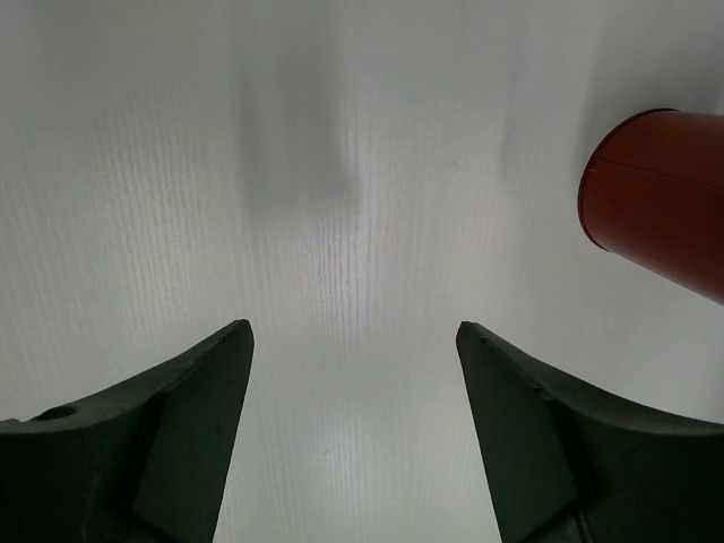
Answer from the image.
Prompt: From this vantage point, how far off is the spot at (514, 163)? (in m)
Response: 0.238

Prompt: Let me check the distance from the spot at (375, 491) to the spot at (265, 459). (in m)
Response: 0.087

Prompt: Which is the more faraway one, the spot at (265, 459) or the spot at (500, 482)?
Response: spot at (265, 459)

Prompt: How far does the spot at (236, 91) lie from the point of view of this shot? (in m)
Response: 0.195

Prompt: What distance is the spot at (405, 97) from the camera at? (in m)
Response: 0.212

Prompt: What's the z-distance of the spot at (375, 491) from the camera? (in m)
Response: 0.316

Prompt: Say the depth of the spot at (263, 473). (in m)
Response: 0.286

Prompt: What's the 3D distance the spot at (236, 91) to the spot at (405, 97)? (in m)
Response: 0.079

